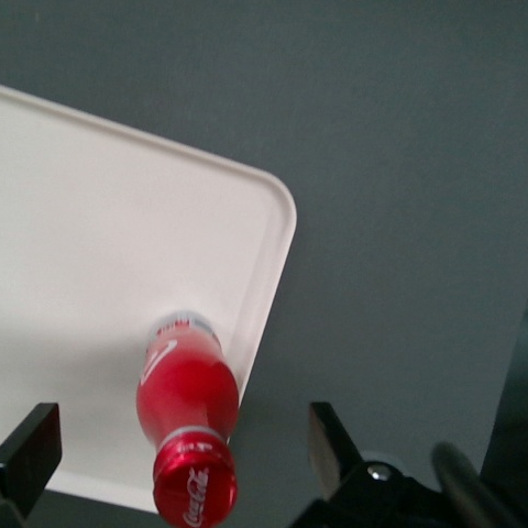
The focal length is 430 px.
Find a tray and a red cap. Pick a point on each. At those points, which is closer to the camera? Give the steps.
Tray: at (29, 230), depth ≈ 29.5 cm
Red cap: at (195, 472), depth ≈ 15.0 cm
Comparison: 15.0 < 29.5
Closer: red cap
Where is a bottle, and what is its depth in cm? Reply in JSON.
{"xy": [187, 389], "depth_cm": 20.0}
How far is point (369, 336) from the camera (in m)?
0.330
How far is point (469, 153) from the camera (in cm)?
33.0
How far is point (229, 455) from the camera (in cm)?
16.1
